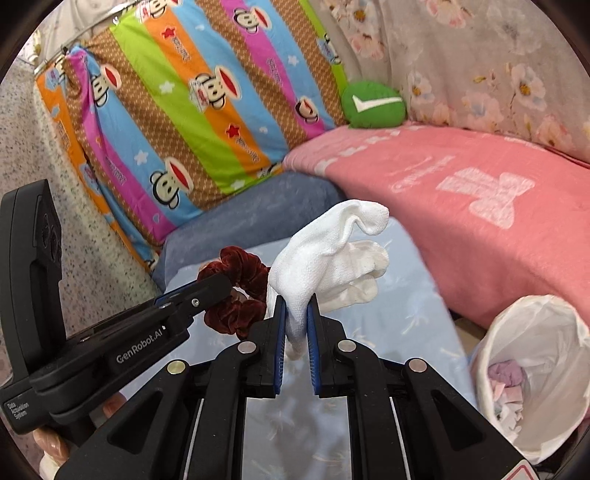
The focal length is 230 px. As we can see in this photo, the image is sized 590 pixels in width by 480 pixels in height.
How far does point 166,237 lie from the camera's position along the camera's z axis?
3.157 feet

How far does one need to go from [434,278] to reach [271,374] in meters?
0.539

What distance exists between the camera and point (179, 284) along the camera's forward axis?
61.4 cm

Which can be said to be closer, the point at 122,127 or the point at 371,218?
the point at 371,218

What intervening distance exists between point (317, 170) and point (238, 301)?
0.783 m

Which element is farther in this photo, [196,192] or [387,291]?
[196,192]

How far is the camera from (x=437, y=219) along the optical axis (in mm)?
410

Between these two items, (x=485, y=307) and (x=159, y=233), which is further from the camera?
(x=159, y=233)

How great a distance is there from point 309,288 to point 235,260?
0.083m

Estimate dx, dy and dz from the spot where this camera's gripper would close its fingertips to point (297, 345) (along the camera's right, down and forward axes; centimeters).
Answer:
(-0.1, 1.9, -0.8)

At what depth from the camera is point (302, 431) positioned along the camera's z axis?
0.222m

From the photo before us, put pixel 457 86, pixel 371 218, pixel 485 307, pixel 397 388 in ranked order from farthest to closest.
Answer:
pixel 457 86
pixel 485 307
pixel 371 218
pixel 397 388

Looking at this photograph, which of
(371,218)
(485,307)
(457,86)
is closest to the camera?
(371,218)

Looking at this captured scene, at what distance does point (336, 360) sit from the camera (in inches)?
2.88

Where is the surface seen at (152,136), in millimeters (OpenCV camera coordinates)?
(-603, -465, 729)

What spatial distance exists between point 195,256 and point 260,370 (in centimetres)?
72.5

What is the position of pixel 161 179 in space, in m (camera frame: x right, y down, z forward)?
(-0.584, -0.296, 0.830)

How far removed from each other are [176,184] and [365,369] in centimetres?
103.4

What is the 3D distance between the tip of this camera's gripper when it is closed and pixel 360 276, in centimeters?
4.3

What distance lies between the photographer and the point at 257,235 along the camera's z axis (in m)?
0.751

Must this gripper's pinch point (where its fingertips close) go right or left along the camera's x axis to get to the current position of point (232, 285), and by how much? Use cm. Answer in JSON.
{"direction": "left", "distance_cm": 5.1}

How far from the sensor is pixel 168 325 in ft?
0.283

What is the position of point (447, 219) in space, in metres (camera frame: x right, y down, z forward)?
(0.305, -0.058, 0.388)

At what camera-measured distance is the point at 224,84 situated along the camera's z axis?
2.488 ft

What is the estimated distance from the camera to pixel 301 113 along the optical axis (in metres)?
0.993

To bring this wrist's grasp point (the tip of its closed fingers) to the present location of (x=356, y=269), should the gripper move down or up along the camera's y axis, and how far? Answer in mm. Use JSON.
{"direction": "up", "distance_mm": 24}

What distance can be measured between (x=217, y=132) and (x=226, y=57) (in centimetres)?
36.1
